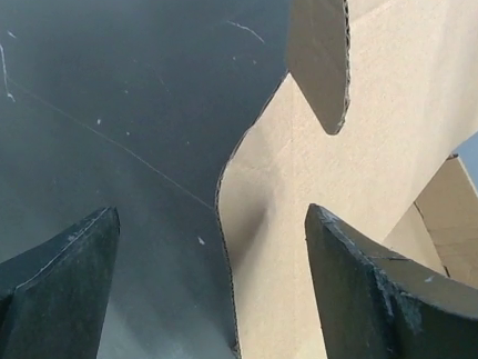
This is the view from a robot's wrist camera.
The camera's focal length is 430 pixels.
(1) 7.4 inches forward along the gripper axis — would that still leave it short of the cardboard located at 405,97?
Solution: Nope
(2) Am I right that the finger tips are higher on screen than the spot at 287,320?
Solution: Yep
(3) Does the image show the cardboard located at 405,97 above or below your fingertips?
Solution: Above
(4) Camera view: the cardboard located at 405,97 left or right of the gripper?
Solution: Right
